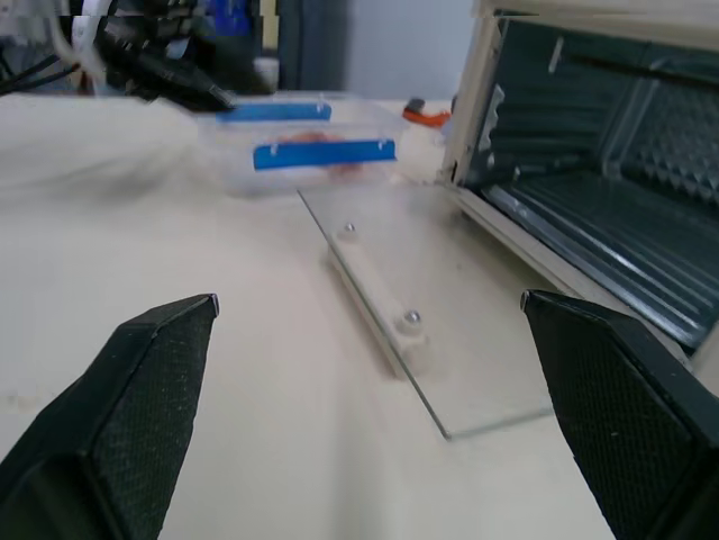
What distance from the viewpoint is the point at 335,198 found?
436mm

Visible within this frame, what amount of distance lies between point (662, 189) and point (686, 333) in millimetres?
253

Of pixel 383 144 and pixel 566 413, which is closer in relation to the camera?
pixel 566 413

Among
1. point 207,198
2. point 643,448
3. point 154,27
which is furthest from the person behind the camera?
point 207,198

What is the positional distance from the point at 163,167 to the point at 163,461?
1.448 ft

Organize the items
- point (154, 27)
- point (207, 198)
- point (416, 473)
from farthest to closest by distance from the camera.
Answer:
point (207, 198), point (154, 27), point (416, 473)

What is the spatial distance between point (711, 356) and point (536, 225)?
0.540 ft

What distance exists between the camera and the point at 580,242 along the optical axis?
33.8 cm

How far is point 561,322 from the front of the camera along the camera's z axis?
0.086m

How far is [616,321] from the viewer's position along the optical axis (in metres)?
0.074

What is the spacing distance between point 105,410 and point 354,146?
1.292 ft

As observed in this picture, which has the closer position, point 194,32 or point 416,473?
point 416,473

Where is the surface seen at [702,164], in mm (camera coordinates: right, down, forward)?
(326, -97, 409)

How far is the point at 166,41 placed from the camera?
0.316 metres

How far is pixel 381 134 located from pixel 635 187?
0.266m

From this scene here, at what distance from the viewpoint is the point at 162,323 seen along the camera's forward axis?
76 millimetres

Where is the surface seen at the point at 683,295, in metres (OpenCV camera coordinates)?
(0.216, 0.018, 0.287)

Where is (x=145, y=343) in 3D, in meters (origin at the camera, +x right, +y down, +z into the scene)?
(-0.033, 0.012, 0.070)

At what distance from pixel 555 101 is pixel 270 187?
0.904 feet

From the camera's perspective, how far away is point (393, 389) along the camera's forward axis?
231 millimetres

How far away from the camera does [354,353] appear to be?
0.251 meters

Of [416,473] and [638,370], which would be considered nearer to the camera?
[638,370]

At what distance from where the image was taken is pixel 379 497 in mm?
181
